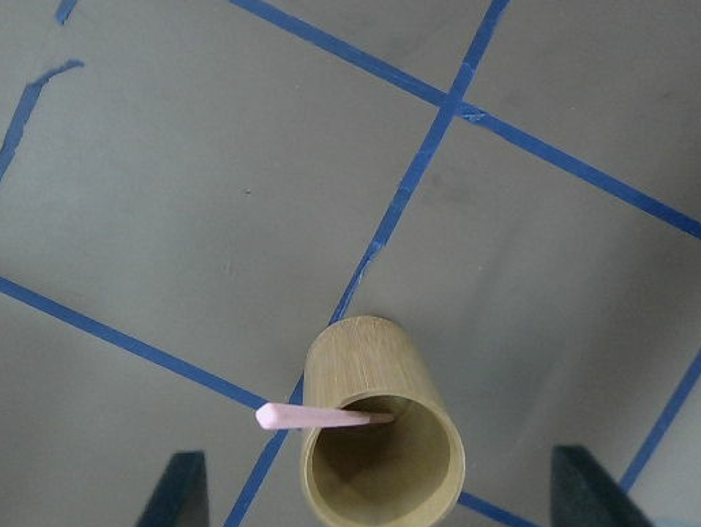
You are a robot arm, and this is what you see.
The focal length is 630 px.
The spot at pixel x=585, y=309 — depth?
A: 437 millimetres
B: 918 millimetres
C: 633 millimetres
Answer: A
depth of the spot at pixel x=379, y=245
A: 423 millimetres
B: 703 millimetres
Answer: A
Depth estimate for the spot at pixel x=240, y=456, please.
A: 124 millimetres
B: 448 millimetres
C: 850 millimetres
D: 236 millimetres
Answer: B
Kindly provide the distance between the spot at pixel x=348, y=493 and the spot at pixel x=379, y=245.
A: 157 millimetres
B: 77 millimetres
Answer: A
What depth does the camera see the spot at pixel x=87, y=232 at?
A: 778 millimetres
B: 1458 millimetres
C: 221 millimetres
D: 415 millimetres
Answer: D
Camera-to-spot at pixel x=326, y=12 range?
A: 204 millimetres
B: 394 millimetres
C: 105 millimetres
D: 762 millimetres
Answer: B
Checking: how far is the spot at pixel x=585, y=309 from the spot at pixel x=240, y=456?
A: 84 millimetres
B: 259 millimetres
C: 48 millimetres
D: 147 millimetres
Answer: B
